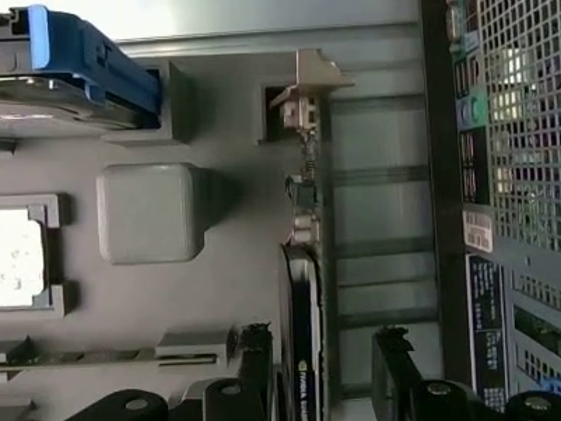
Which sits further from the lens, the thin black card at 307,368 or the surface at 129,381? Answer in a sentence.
Of the surface at 129,381 and the thin black card at 307,368, the one with the larger depth is the surface at 129,381.
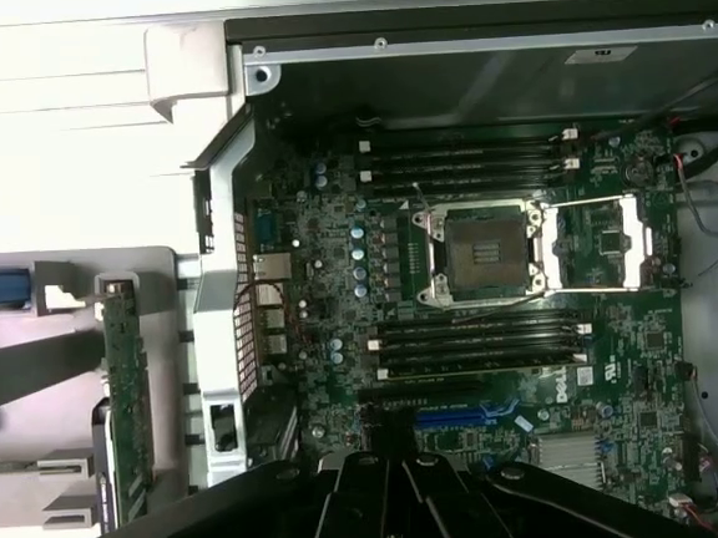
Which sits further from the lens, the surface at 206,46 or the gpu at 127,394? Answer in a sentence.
Of the gpu at 127,394 and the surface at 206,46, the one with the larger depth is the gpu at 127,394.
